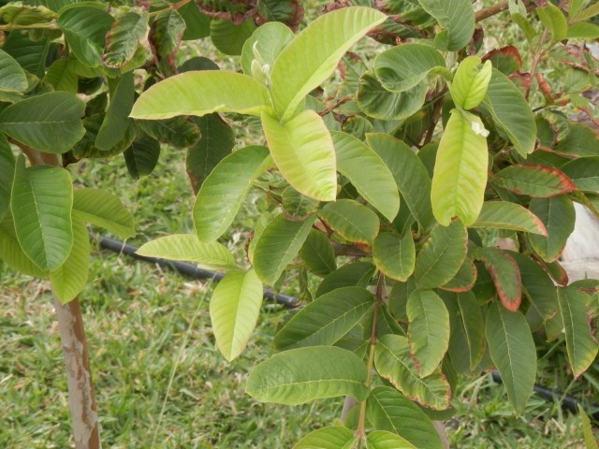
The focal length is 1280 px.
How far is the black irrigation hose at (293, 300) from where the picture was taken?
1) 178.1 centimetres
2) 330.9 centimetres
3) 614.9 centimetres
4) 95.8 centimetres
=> 1
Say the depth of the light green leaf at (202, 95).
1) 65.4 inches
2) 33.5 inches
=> 2
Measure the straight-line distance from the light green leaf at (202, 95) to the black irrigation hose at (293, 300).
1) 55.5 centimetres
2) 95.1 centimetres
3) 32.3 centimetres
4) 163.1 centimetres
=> 2
